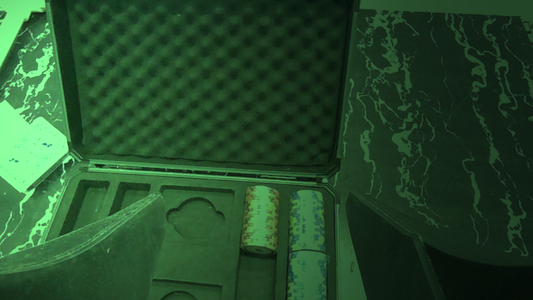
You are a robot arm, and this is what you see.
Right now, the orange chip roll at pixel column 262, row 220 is 7.8 in from the gripper tips.
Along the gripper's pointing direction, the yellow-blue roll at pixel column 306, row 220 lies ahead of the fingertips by 3.3 in.
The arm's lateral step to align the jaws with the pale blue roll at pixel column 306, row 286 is 1.8 in right.
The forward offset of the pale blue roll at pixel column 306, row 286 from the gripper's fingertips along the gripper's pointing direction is 0.8 in.
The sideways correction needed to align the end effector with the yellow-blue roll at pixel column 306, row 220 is 2.0 in right.
